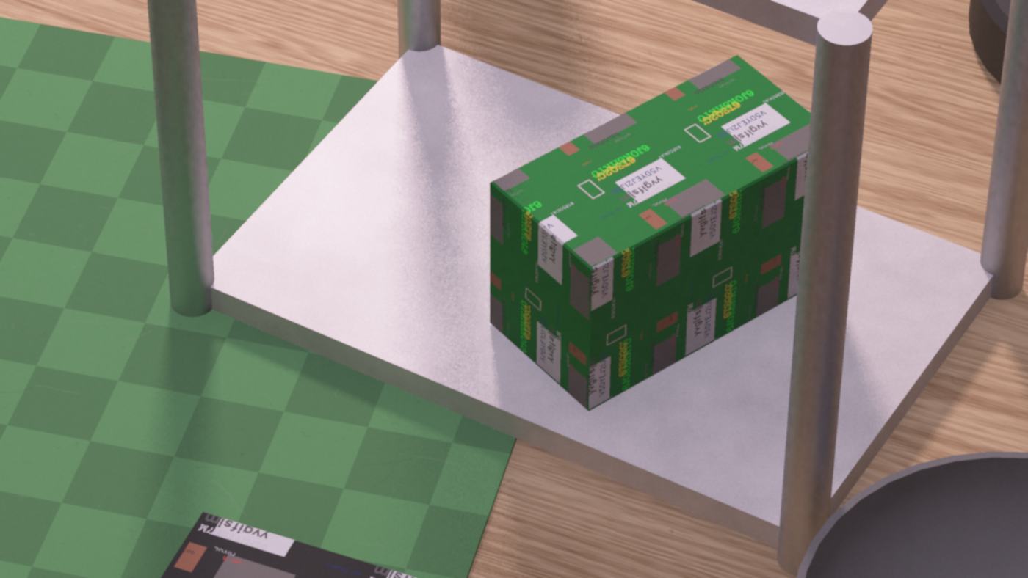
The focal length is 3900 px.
Any idea how far the point at <843, 127> is from the point at <366, 193> in metres? A rough figure will do. Use a full sentence.
Answer: The real-world distance between the point at <843, 127> and the point at <366, 193> is approximately 0.3m.
Q: distance between the point at <747, 520> and the box at <651, 232> in metres? A rough figure will do. Use a full sentence.
Answer: Measured in 3D, the distance from the point at <747, 520> to the box at <651, 232> is 0.1m.
Find the depth of the box at <651, 232>. Give it in metres. A rough figure will do. Use a full sentence.
Answer: The camera depth at the box at <651, 232> is 1.4m.
Distance from camera to the point at <843, 127>: does it exceed 2m? Yes or no?
Answer: no
Between the point at <874, 440> and the point at <318, 339>, what's the distance in metres? A rough figure will do. Use a full sentence.
Answer: The point at <318, 339> lies at a distance from the point at <874, 440> of about 0.2m.
